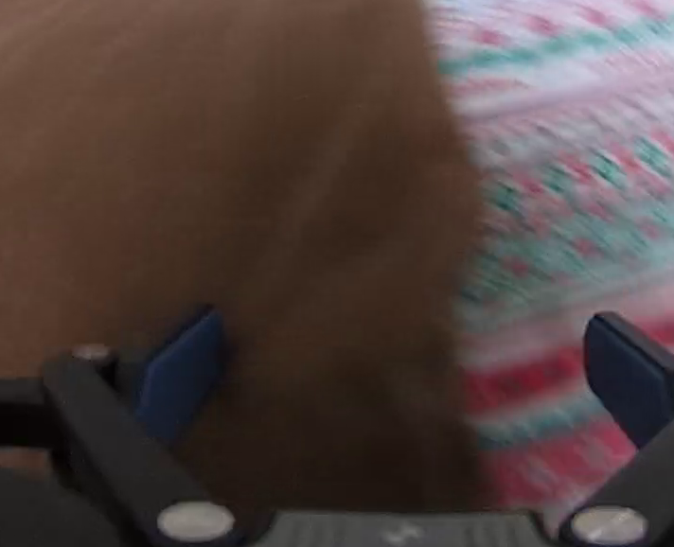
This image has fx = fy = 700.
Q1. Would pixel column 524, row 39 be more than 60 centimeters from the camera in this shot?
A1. No.

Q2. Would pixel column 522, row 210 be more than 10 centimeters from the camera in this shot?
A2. Yes.

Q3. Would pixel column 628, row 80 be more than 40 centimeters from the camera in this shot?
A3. No.

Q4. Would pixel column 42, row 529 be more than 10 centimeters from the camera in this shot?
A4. No.

